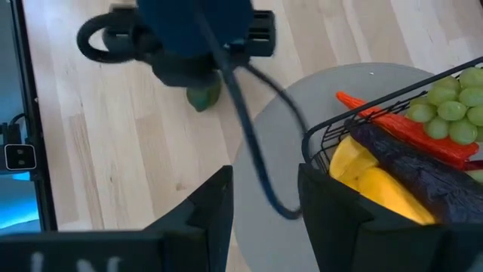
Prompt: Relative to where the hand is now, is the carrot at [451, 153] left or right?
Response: Right

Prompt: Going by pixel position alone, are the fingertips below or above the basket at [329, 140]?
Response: Below

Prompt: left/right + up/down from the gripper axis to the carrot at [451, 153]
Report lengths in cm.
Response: 18.9 centimetres right and 4.1 centimetres down

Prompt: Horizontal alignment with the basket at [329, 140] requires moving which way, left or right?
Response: Right

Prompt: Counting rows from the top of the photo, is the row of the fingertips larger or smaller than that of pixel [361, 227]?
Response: Smaller

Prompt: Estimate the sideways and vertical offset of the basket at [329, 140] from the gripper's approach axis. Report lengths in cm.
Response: 11.3 centimetres right and 6.9 centimetres down

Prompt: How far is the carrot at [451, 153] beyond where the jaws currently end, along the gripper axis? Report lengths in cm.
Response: 11.1 centimetres

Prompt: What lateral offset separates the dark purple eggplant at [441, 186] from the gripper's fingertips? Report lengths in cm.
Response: 15.8 centimetres right

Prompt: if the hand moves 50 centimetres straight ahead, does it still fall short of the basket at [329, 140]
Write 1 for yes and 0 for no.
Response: 0

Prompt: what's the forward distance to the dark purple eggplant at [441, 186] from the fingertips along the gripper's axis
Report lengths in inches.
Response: 3.1 inches

